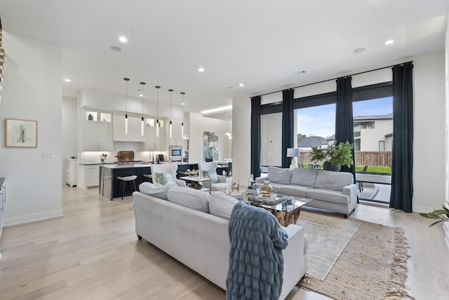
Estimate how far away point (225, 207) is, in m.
1.950
